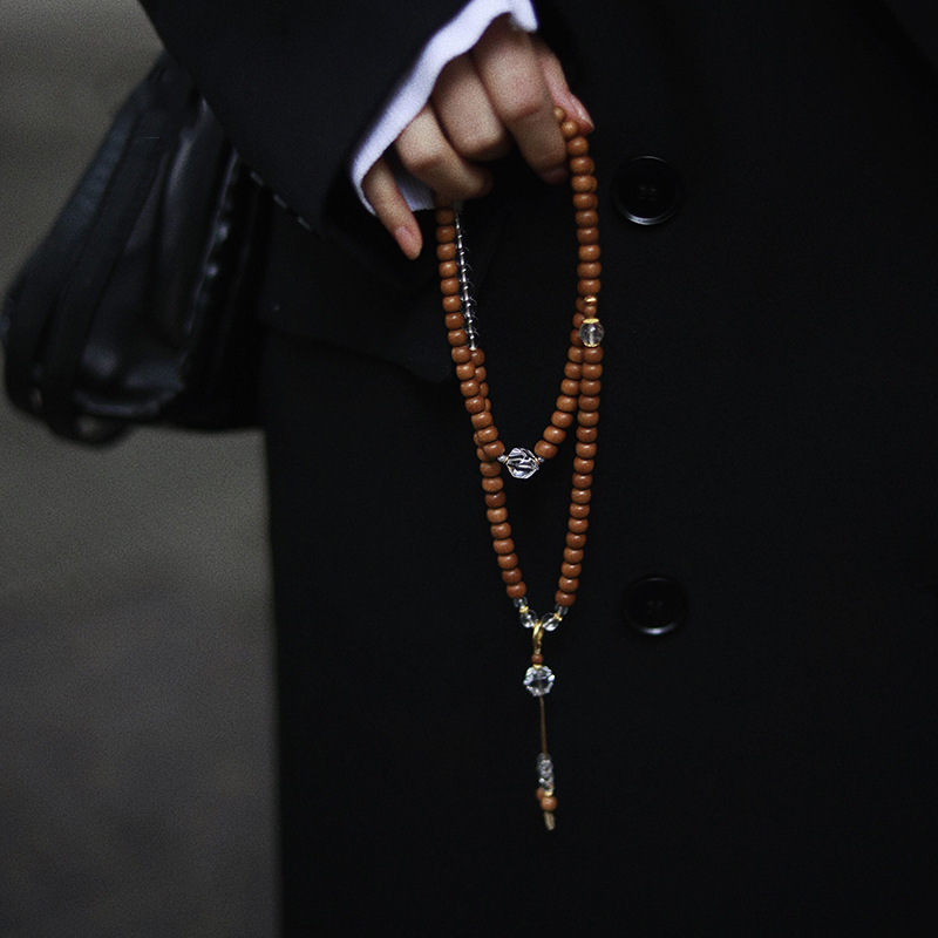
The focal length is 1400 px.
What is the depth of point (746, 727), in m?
0.587
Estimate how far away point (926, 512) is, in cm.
55.7
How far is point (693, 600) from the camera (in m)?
0.579
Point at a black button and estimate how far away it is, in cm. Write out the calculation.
Pixel: (646, 190)
Edges: (626, 163), (667, 218)
Apparent size = √((667 − 626)² + (218 − 163)²) = 69 px
Real size ≈ 2.6 cm
Distance = focal length × real size / apparent size = 1400 × 2.6 / 69 = 52.8 cm
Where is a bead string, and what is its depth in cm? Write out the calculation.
Pixel: (559, 425)
Edges: (548, 823), (559, 108)
Apparent size = √((559 − 548)² + (823 − 108)²) = 715 px
Real size ≈ 28.6 cm
Distance = focal length × real size / apparent size = 1400 × 28.6 / 715 = 56.0 cm
